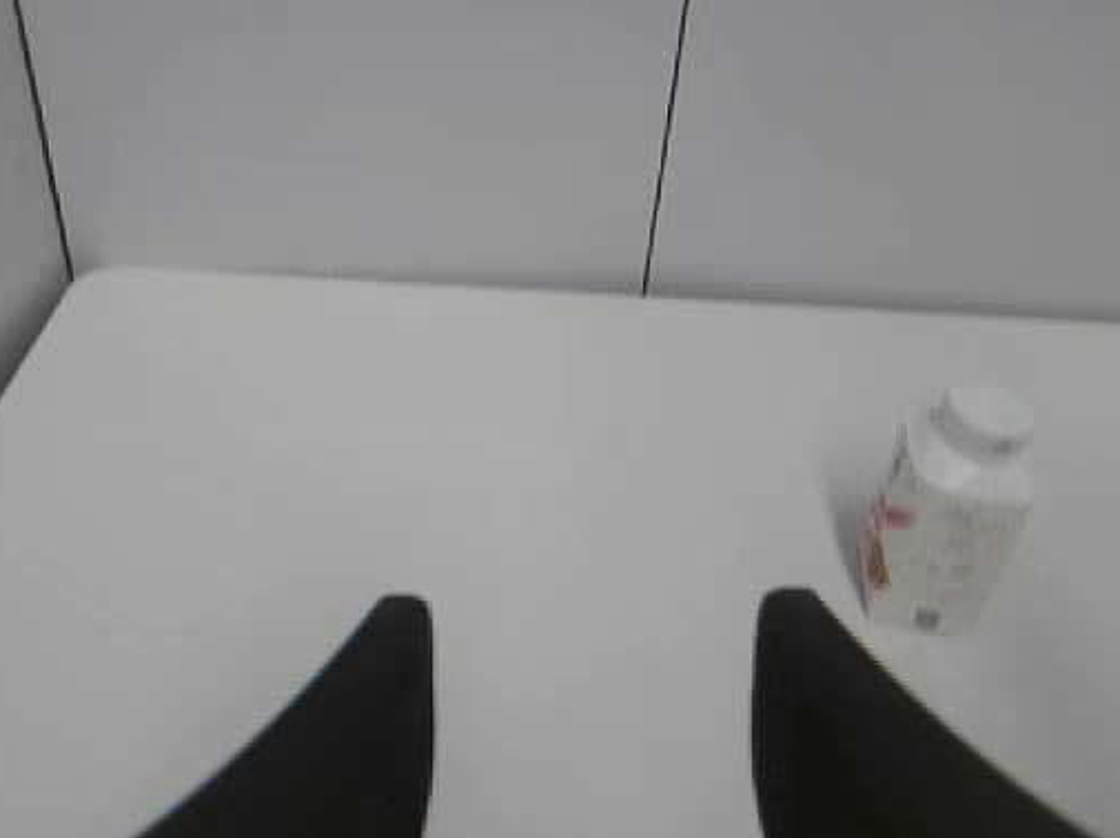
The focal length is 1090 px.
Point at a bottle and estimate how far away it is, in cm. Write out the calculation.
Position in the image: (945, 542)
Endpoints: (905, 623), (997, 388)
Span in pixels = √((997 - 905)² + (623 - 388)²) = 252 px
Actual span ≈ 11.1 cm
Distance from the camera = focal length × actual span / span in pixels = 1090 × 11.1 / 252 = 48.0 cm
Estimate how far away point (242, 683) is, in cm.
43.6
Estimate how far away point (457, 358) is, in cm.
62.8
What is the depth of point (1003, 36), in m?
0.61
